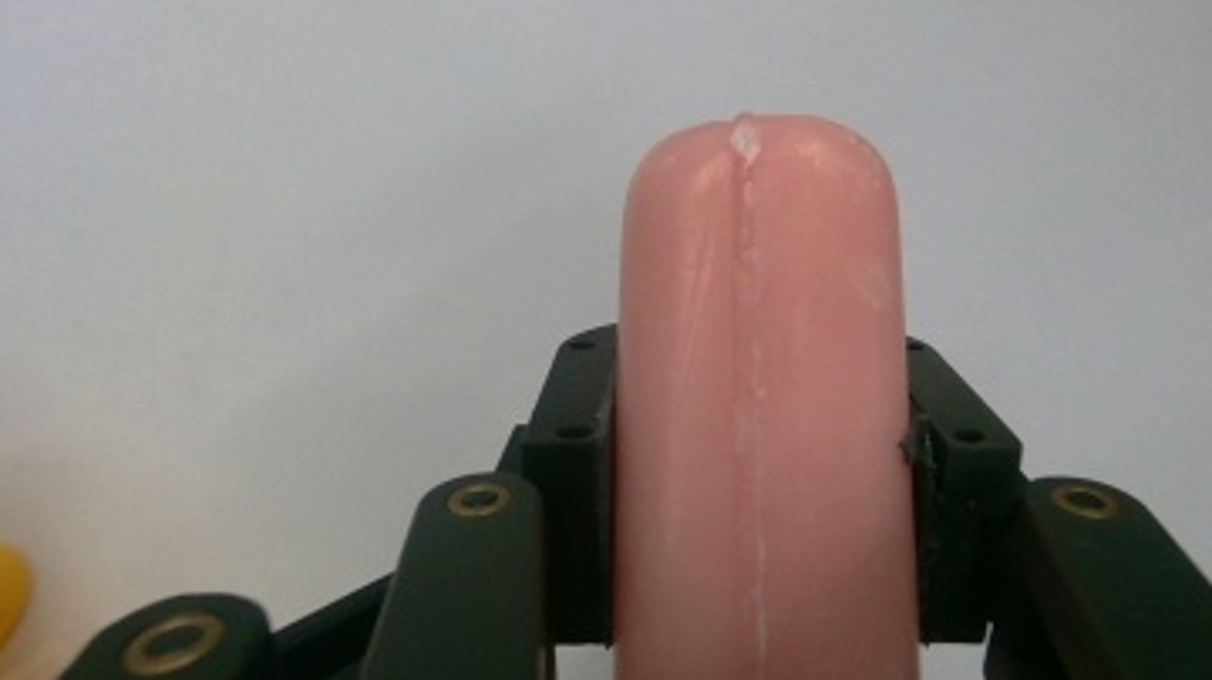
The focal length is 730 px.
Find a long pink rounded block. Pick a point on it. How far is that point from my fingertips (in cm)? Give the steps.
Where the fingertips would meet: at (759, 417), depth ≈ 11.2 cm
Long pink rounded block: at (765, 563), depth ≈ 7.4 cm
Ahead = object depth − fingertip depth = 7.4 − 11.2 = -3.8 cm
Right of the fingertips ≈ -0.3 cm
Down from the fingertips ≈ 1.4 cm
Straight-line distance = √(ahead² + right² + down²) = √((-3.8)² + (-0.3)² + 1.4²) = 4.1 cm
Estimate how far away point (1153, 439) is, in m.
0.21
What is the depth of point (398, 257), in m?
0.21
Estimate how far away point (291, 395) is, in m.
0.20
